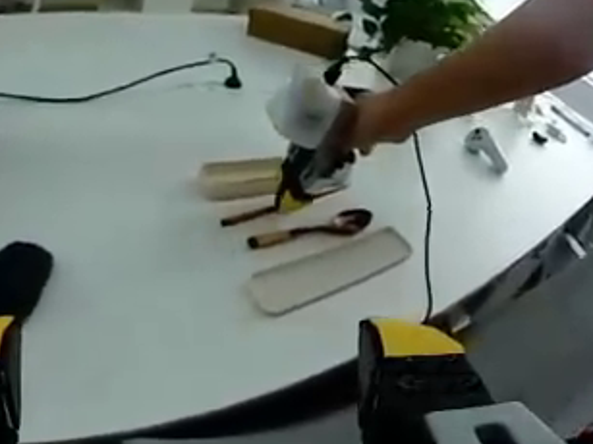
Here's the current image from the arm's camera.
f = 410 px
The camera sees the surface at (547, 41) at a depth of 28.1 cm.
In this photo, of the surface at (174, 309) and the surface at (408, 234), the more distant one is the surface at (408, 234).
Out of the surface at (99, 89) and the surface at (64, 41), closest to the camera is the surface at (99, 89).
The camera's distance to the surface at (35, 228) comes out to 39.4 cm.
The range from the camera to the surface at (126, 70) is 73.8 cm.
